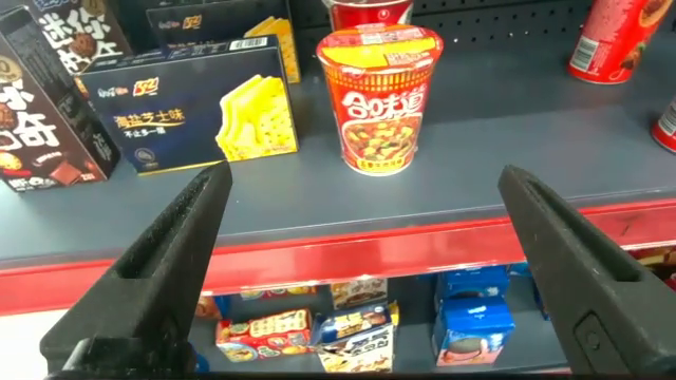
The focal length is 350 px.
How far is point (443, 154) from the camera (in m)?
0.331
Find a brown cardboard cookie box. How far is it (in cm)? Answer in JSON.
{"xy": [43, 95], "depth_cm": 27.4}
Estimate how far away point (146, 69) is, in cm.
27.2
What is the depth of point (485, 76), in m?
0.434
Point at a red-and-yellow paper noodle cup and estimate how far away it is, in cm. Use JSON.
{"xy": [377, 95], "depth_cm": 24.6}
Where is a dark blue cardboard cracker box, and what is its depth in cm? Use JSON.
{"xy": [181, 106], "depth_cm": 29.5}
